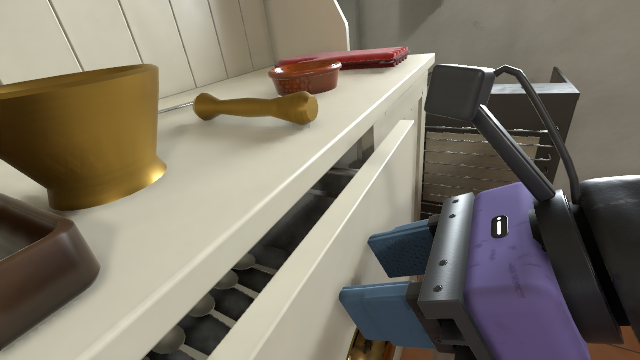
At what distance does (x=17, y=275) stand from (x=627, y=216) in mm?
226

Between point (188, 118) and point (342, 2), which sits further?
point (342, 2)

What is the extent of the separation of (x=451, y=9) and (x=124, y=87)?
134.3 cm

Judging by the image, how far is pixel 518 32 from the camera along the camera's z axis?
110.8 centimetres

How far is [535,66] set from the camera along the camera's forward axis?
1.13 meters

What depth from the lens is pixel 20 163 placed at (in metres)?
0.17

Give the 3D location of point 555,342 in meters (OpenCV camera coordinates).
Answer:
(0.091, 0.063, 0.112)

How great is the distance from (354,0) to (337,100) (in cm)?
113.5

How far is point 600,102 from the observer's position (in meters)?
1.09

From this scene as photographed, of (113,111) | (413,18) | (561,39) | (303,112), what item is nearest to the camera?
(113,111)

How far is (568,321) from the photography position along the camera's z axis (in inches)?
4.38

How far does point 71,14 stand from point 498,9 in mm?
1306

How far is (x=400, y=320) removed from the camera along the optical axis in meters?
0.16

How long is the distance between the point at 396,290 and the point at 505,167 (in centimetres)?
89.5

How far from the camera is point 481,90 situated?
0.13 metres

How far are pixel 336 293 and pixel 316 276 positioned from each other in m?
0.04

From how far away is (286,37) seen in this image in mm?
771

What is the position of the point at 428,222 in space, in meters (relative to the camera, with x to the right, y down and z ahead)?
(0.076, 0.030, 0.203)

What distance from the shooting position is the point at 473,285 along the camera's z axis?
0.13 metres

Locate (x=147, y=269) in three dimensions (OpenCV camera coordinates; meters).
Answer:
(-0.079, 0.041, 0.133)

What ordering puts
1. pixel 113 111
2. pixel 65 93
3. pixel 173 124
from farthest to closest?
1. pixel 173 124
2. pixel 113 111
3. pixel 65 93

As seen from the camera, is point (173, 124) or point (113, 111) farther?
point (173, 124)

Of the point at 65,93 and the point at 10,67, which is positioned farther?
the point at 10,67
